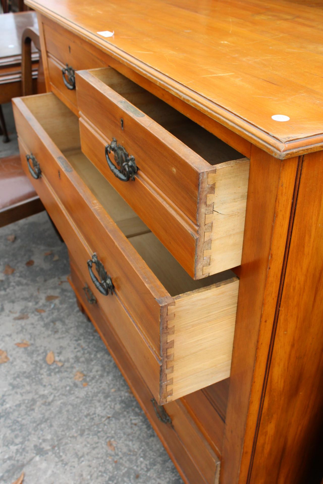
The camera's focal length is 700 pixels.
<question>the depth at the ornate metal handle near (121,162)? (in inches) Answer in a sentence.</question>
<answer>The camera is separated from the ornate metal handle near (121,162) by 45.0 in.</answer>
